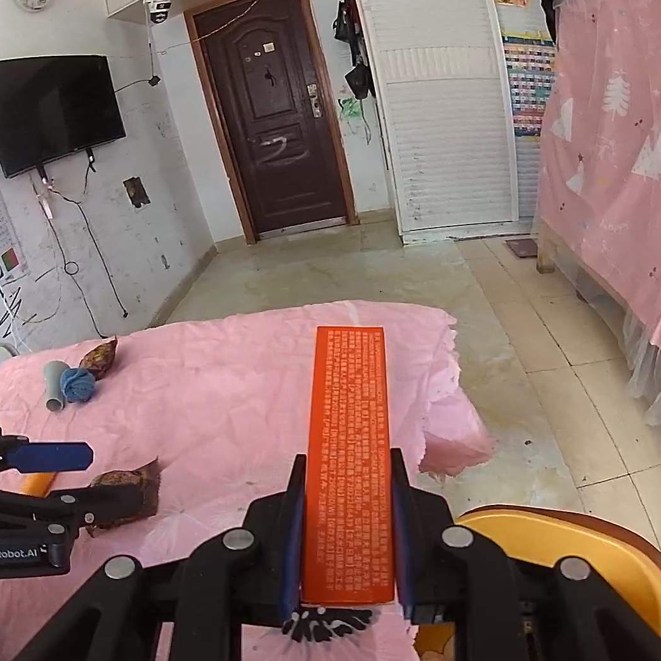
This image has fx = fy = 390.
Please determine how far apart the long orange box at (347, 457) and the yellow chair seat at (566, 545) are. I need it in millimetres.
256
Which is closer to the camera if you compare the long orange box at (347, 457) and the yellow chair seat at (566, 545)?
long orange box
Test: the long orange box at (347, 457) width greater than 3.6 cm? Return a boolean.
false
